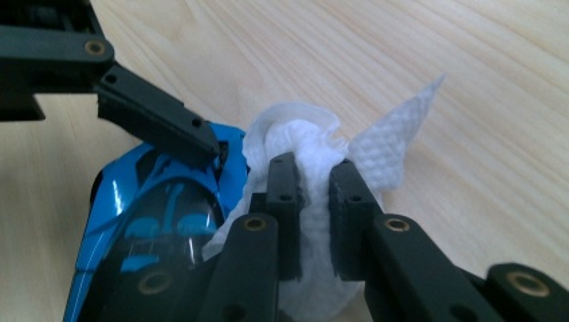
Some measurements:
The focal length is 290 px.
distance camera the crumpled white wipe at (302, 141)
Depth: 9 centimeters.

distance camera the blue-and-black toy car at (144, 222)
Depth: 10 centimeters.

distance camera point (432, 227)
Depth: 11 centimeters.

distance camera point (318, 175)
Depth: 8 centimeters.

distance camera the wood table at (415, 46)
Depth: 15 centimeters.

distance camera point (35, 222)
Depth: 14 centimeters.

